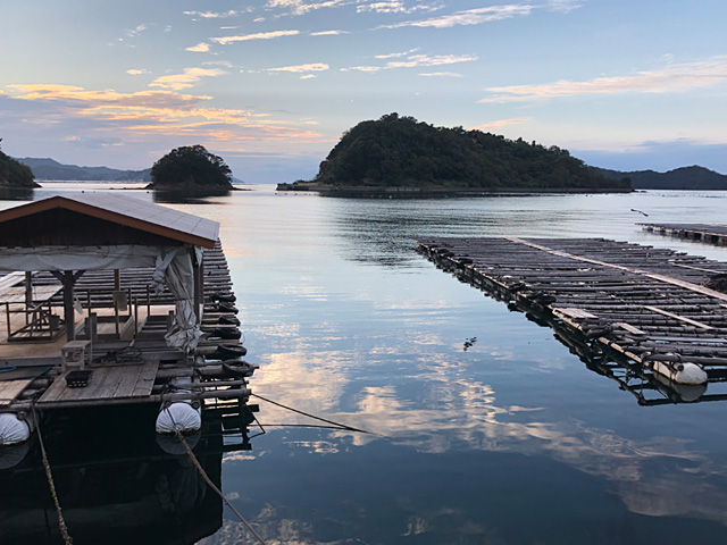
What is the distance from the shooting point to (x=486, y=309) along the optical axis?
24011 mm

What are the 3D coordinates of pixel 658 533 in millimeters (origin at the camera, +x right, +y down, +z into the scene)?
(3980, 3520, 8181)

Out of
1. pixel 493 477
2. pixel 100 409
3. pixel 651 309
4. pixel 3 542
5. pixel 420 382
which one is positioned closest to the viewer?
pixel 3 542

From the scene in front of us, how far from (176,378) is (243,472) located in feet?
9.38

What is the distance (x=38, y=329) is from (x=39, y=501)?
5.50 metres

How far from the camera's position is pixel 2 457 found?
9998 millimetres

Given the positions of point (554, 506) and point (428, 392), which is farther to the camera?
point (428, 392)

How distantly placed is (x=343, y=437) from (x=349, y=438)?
125 mm

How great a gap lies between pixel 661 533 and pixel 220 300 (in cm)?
1520

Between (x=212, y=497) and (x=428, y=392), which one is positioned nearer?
(x=212, y=497)

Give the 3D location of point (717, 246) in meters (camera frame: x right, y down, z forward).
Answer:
(28.67, -2.07, 49.07)

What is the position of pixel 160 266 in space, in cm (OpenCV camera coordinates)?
(-404, -12, 1214)

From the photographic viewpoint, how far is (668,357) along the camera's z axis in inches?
554

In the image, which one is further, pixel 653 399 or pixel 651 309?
pixel 651 309

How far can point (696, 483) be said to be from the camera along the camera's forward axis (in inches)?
378

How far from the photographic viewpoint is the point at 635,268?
94.7ft

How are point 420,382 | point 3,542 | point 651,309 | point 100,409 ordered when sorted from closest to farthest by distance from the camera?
point 3,542 → point 100,409 → point 420,382 → point 651,309

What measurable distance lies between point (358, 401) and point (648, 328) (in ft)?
29.2

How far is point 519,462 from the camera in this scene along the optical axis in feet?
33.8

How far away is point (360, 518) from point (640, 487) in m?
4.41

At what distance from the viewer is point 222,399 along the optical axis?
1222 cm

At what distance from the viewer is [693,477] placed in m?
9.80

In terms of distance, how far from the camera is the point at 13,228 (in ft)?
38.8
